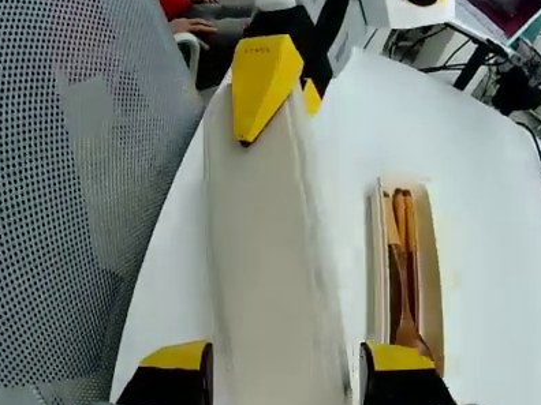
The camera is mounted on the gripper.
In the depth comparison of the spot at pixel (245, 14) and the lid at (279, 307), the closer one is the lid at (279, 307).
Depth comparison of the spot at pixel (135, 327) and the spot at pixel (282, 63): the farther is the spot at pixel (135, 327).
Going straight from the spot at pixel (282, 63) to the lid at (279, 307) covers 0.098 m.
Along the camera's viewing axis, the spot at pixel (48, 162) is 0.125 m out.
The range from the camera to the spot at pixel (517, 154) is 0.365 m.
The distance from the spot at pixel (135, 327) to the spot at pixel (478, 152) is 0.447 m.
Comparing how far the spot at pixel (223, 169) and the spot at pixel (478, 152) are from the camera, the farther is the spot at pixel (478, 152).
